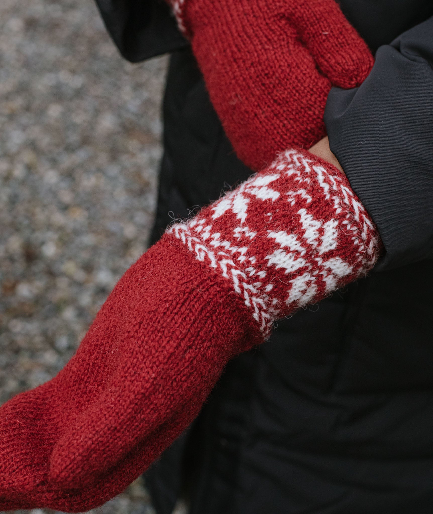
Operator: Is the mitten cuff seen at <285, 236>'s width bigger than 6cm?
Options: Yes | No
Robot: Yes
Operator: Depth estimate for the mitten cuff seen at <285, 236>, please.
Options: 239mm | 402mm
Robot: 402mm
